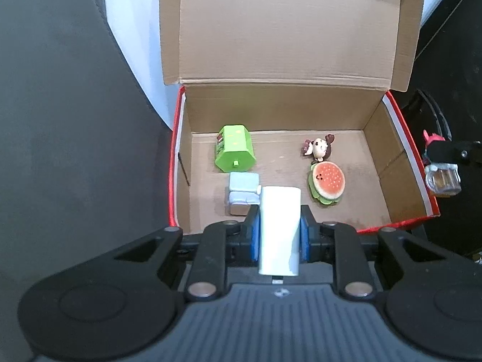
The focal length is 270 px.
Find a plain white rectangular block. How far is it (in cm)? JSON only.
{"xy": [280, 224], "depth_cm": 13.1}
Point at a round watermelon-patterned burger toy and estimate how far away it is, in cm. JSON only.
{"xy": [327, 183], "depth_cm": 37.6}
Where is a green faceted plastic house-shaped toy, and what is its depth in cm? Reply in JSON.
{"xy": [234, 147], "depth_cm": 36.1}
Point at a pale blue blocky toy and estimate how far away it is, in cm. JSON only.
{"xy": [242, 192], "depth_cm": 33.4}
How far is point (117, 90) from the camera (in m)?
0.256
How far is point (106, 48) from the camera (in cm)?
23.1
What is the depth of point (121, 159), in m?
0.253
